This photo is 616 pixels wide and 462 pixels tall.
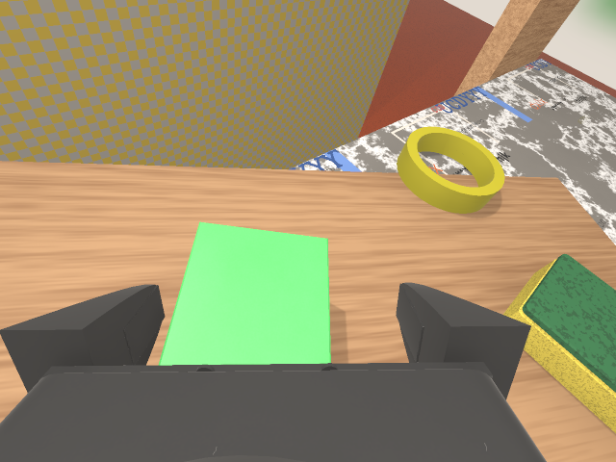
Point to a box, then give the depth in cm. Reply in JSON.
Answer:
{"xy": [251, 299], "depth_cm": 14.0}

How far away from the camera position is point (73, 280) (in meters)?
0.191

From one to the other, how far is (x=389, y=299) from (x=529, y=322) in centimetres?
8.8

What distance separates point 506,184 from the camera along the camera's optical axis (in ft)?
1.095

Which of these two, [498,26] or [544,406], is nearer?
[544,406]

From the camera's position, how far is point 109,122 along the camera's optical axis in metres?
0.477

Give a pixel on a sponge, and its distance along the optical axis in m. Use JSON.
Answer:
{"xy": [573, 331], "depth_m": 0.198}

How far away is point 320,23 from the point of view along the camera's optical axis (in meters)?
0.613

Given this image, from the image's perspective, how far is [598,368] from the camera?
0.612 ft

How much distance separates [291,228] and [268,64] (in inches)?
18.53

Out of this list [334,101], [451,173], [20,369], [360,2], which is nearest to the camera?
[20,369]

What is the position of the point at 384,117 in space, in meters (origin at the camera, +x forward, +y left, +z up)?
(2.088, -0.497, 0.734)

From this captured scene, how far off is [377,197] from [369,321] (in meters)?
0.117

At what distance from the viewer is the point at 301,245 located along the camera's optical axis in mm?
163

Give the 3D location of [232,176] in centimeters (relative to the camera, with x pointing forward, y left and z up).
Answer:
(26.6, 6.3, 4.5)

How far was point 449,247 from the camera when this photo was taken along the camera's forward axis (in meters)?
0.264

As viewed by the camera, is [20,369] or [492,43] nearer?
[20,369]

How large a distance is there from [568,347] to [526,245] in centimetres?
11.2

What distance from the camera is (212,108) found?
581 mm
